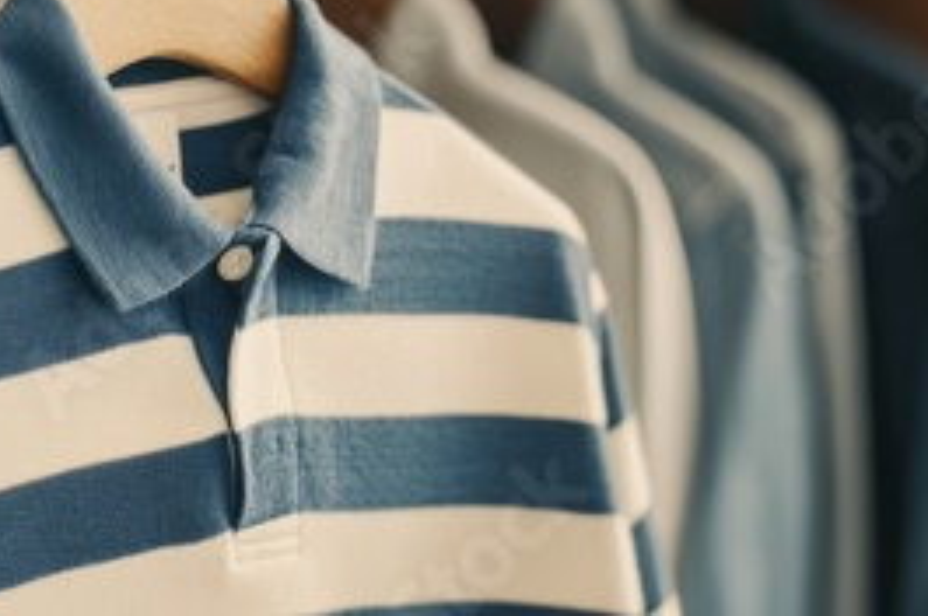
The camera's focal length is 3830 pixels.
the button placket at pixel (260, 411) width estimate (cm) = 2.7
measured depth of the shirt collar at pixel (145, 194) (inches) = 62.2
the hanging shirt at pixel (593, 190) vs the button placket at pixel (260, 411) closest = button placket
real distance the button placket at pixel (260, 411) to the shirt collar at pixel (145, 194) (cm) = 10.7
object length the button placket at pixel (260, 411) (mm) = 135
